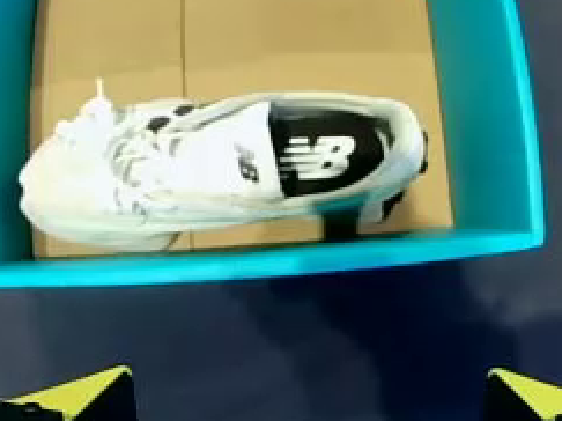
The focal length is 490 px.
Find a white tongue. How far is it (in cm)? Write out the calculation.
Location: (225, 158)
Opposite edges: (220, 119), (230, 195)
Span in the image = sqrt((230 - 220)**2 + (195 - 119)**2) = 77 px
Actual span ~ 4.4 cm
Depth = focal length * actual span / span in the image = 490 * 4.4 / 77 = 28.0 cm
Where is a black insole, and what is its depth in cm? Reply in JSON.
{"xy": [329, 151], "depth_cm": 33.4}
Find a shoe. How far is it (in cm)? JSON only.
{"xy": [132, 176], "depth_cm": 28.6}
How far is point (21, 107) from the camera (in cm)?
36.0
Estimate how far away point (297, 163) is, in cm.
33.7
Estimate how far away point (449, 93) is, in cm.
36.6
